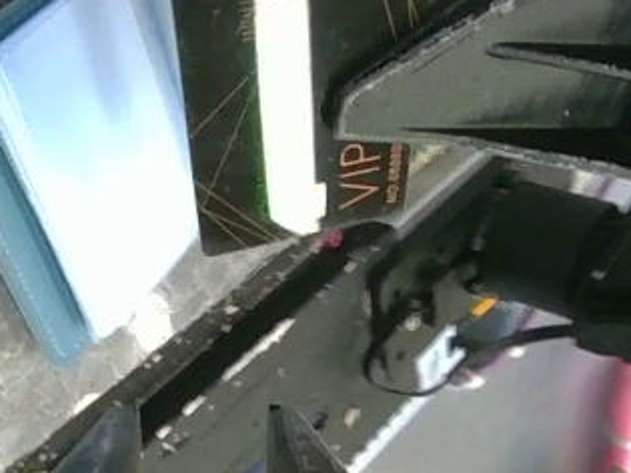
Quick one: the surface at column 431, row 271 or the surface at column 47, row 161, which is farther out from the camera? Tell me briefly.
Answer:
The surface at column 431, row 271 sits farther back.
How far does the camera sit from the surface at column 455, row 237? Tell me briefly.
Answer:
Roughly 0.454 metres from the viewpoint.
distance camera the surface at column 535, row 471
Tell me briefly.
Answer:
I'd say 0.703 metres.
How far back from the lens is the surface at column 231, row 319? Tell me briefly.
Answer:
Roughly 0.359 metres from the viewpoint.
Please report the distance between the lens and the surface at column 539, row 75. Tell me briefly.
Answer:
The surface at column 539, row 75 sits about 0.200 metres away.
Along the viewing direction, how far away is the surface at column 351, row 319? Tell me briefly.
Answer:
0.413 metres.
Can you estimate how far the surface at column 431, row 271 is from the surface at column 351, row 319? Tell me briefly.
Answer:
Somewhere around 0.055 metres.
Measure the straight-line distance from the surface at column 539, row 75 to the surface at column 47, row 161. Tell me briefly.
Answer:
I'd say 0.125 metres.
